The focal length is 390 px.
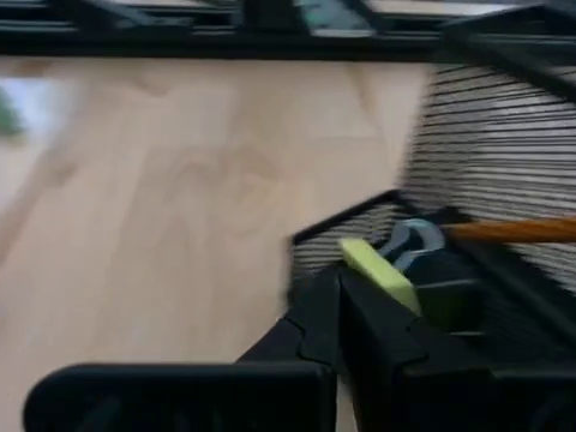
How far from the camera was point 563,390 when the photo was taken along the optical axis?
1.34 inches

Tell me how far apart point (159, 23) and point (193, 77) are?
5.6 centimetres

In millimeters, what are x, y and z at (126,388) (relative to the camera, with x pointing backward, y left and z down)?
(-35, 15, 16)

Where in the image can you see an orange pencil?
(565, 227)

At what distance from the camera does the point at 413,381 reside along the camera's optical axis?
53 millimetres

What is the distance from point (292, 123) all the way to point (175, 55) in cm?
13.1

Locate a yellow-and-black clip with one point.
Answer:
(382, 273)

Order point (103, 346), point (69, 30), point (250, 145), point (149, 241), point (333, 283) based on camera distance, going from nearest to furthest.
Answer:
point (333, 283)
point (103, 346)
point (149, 241)
point (250, 145)
point (69, 30)

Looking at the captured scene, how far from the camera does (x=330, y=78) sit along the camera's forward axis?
304 millimetres

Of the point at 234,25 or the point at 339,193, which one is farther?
the point at 234,25

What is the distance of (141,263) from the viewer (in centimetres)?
16.8

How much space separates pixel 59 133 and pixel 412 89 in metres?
0.247

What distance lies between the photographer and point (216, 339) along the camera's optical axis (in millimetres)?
144

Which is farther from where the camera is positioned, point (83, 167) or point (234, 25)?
point (234, 25)

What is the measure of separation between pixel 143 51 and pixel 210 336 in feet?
0.847

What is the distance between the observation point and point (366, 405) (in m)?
0.075

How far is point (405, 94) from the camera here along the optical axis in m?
0.291

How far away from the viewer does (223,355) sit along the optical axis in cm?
13.9

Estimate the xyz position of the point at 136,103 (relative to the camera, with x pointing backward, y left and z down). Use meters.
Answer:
(-0.264, 0.103, -0.076)
